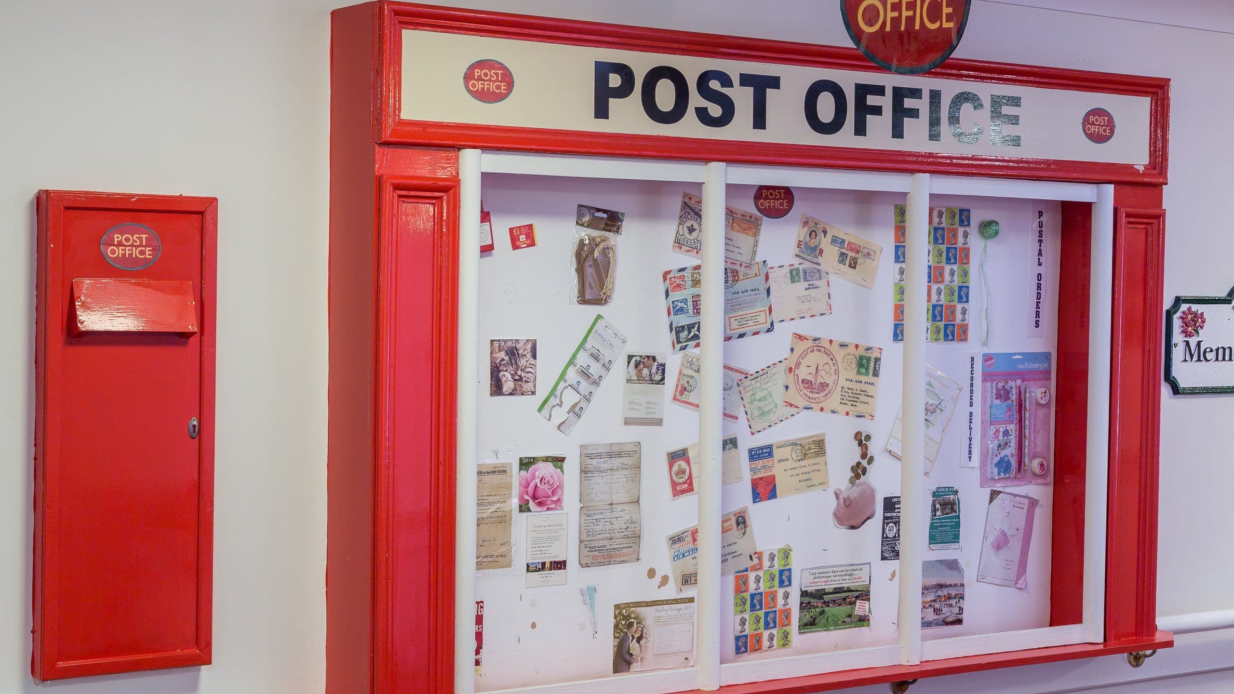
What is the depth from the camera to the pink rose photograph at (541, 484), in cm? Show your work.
Edges: (541, 456), (541, 511)
Actual size across the line of sight ≈ 13.8 cm
Size in pixels = 511 - 456 = 55 px
Focal length ≈ 1220 px
Depth = focal length × actual size / size in pixels = 1220 × 13.8 / 55 = 306.1 cm
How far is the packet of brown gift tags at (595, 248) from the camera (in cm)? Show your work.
Edges: (600, 208), (587, 304)
Actual size across the line of sight ≈ 24.7 cm
Size in pixels = √((600 - 587)² + (304 - 208)²) = 97 px
Depth = focal length × actual size / size in pixels = 1220 × 24.7 / 97 = 310.7 cm
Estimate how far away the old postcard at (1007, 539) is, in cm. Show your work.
Edges: (1015, 493), (1001, 585)
Actual size across the line of sight ≈ 28.1 cm
Size in pixels = √((1015 - 1001)² + (585 - 493)²) = 93 px
Depth = focal length × actual size / size in pixels = 1220 × 28.1 / 93 = 368.6 cm
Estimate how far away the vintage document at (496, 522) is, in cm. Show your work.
Edges: (494, 462), (494, 569)
Actual size across the line of sight ≈ 26.3 cm
Size in pixels = 569 - 462 = 107 px
Depth = focal length × actual size / size in pixels = 1220 × 26.3 / 107 = 299.9 cm
